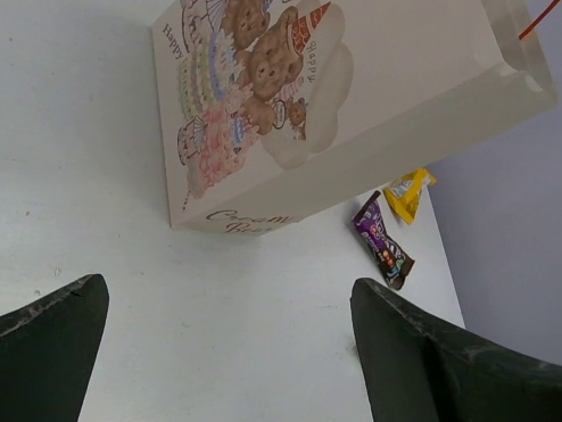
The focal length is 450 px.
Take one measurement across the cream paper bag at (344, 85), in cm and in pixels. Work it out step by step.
True size ≈ 29.8 cm
Endpoints: (160, 104), (546, 66)
Apparent size = √((546 − 160)² + (104 − 66)²) = 388 px
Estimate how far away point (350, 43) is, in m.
0.277
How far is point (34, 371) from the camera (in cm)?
10.1
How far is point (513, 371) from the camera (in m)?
0.070
